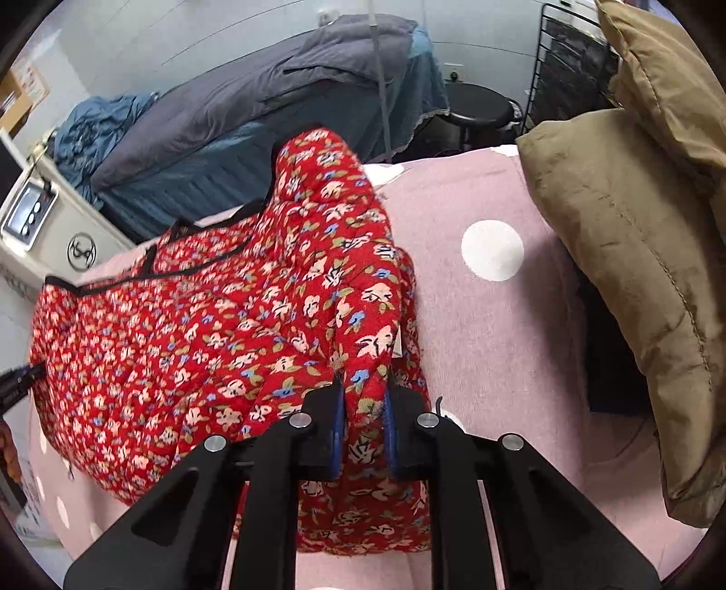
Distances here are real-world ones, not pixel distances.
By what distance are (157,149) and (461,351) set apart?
1123mm

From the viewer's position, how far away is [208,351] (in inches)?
7.78

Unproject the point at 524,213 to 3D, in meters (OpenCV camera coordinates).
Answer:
(0.218, -0.109, 0.317)

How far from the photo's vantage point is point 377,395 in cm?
9.7

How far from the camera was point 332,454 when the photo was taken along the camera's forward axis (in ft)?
0.21

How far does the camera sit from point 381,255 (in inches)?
5.34

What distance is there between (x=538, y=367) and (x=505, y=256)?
13.3 centimetres

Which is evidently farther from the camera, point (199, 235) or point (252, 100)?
point (252, 100)

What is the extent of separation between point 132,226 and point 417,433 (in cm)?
171.5

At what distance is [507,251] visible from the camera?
29.7 cm

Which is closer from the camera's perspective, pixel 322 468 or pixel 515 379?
pixel 322 468

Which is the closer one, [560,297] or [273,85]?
[560,297]

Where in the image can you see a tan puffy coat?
(635,272)

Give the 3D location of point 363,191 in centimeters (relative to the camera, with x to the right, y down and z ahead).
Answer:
(0.1, -6.4, 16.6)

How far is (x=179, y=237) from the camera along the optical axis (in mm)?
312

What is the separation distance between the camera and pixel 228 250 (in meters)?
0.27

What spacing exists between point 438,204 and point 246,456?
0.35 m

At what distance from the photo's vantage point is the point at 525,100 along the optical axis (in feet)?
2.88
